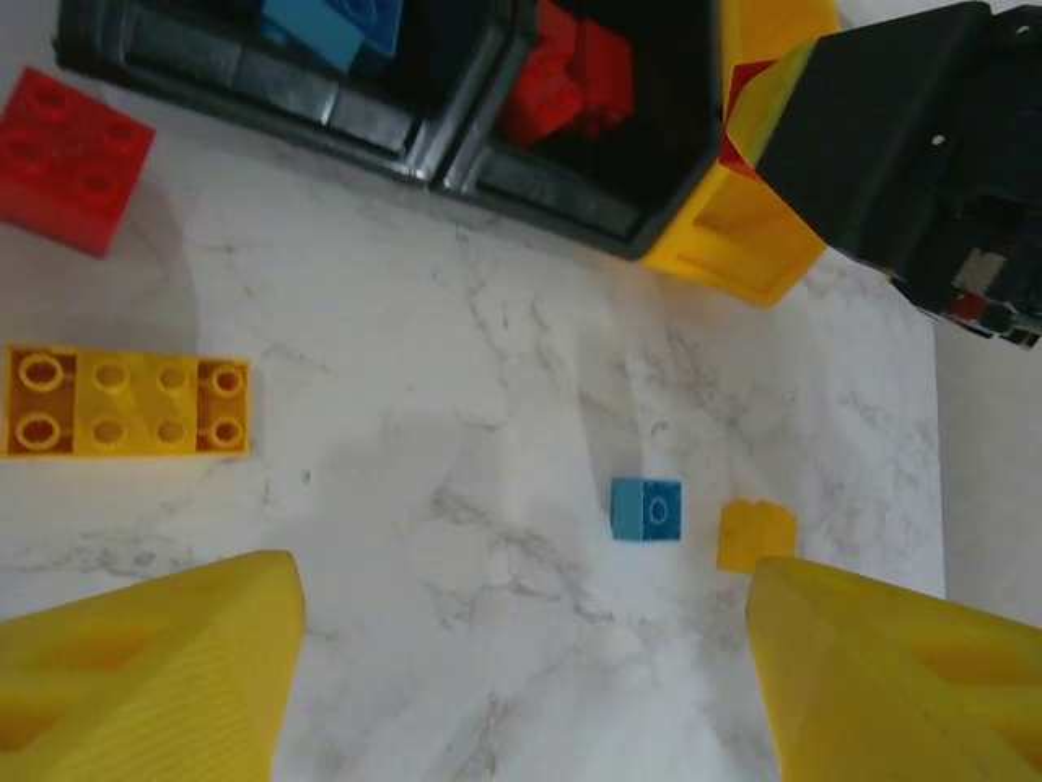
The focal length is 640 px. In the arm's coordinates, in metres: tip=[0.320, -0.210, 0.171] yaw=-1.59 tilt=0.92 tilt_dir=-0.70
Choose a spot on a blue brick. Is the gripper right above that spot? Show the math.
Blue brick: pixel (645, 505)
Going straight down, the gripper lands at: (228, 525)
Gap right in the picture: about 0.189 m
Gap up in the picture: about 0.006 m
Picture right, in the arm's axes = (cos(yaw), sin(yaw)) = (cos(-1.59), sin(-1.59)) = (-0.019, -1.000)
Picture up, in the arm's axes = (-sin(yaw), cos(yaw)) = (1.000, -0.019)
Move = gap right * picture right + gap up * picture up = 0.189 * (-0.019, -1.000) + 0.006 * (1.000, -0.019) = (0.002, -0.189) m
New position = tip + move = (0.320, -0.210) + (0.002, -0.189) = (0.322, -0.399) m
Length of the move = sqrt(0.002^2 + (-0.189)^2) = 0.189 m
Lined up (within 0.02 m)? 0.189 >= 0.02, so no
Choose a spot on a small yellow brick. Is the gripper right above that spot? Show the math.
Small yellow brick: pixel (757, 530)
Going straight down, the gripper lands at: (228, 525)
Gap right in the picture: about 0.282 m
Gap up in the picture: about -0.009 m
Picture right, in the arm's axes = (cos(yaw), sin(yaw)) = (cos(-1.59), sin(-1.59)) = (-0.019, -1.000)
Picture up, in the arm's axes = (-sin(yaw), cos(yaw)) = (1.000, -0.019)
Move = gap right * picture right + gap up * picture up = 0.282 * (-0.019, -1.000) + (-0.009) * (1.000, -0.019) = (-0.014, -0.282) m
New position = tip + move = (0.320, -0.210) + (-0.014, -0.282) = (0.306, -0.492) m
Length of the move = sqrt((-0.014)^2 + (-0.282)^2) = 0.282 m
Lined up (within 0.02 m)? 0.282 >= 0.02, so no
